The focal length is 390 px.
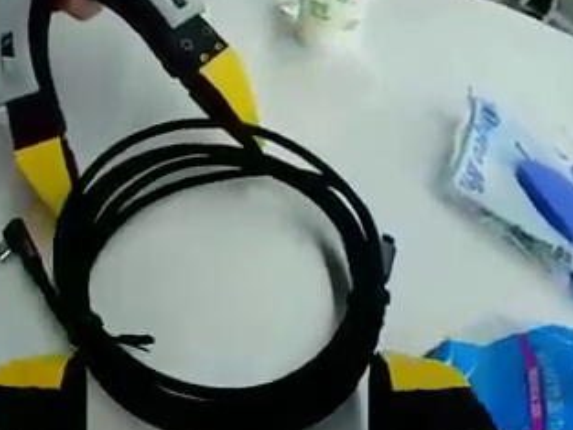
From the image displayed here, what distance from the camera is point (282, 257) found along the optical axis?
0.553ft

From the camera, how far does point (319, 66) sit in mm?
285

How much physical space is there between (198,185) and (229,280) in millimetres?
54

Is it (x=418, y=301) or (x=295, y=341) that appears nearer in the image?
(x=295, y=341)

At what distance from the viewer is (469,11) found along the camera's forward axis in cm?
53.9

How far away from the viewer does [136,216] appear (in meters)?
0.167

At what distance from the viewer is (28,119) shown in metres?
0.125

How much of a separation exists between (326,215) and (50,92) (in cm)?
13.8

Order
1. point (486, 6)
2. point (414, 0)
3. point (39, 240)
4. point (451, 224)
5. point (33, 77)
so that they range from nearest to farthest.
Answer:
point (33, 77) < point (39, 240) < point (451, 224) < point (414, 0) < point (486, 6)

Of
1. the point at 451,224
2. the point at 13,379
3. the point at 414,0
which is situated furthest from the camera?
the point at 414,0

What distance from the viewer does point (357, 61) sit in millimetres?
306

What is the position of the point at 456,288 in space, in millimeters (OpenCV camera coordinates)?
(84, 36, 175)

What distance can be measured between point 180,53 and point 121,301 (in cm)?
10.9

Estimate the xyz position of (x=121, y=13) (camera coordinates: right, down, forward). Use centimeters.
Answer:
(-7.6, -9.7, 15.5)

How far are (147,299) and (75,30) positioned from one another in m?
0.266

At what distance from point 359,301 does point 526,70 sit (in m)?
0.446

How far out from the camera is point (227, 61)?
16.4 centimetres

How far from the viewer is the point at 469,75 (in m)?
0.341

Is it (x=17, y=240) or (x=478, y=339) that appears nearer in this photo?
(x=17, y=240)

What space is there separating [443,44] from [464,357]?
1.226ft

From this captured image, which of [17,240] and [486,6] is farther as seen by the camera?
[486,6]

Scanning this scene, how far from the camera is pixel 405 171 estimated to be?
8.75 inches

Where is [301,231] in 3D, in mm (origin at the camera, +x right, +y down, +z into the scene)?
(7, 8, 179)
